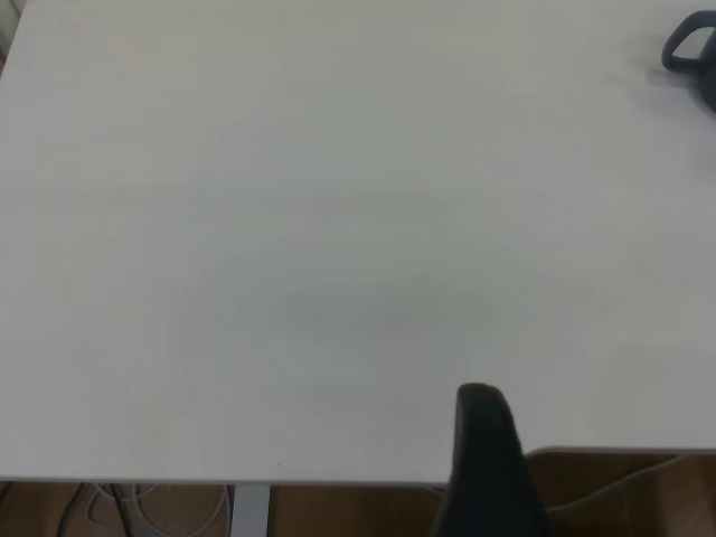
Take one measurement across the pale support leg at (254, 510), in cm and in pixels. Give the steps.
Real size ≈ 6.0 cm
Edges: (234, 509), (267, 512)
Apparent size = √((267 − 234)² + (512 − 509)²) = 33 px
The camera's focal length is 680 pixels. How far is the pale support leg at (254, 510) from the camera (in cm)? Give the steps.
Distance = focal length × real size ÷ apparent size = 680 × 6.0 ÷ 33 = 123.6 cm
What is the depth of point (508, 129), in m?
0.568
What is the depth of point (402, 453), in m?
0.453
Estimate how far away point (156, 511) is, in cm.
125.3
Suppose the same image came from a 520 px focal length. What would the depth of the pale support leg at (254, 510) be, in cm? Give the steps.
Distance = focal length × real size ÷ apparent size = 520 × 6.0 ÷ 33 = 94.5 cm
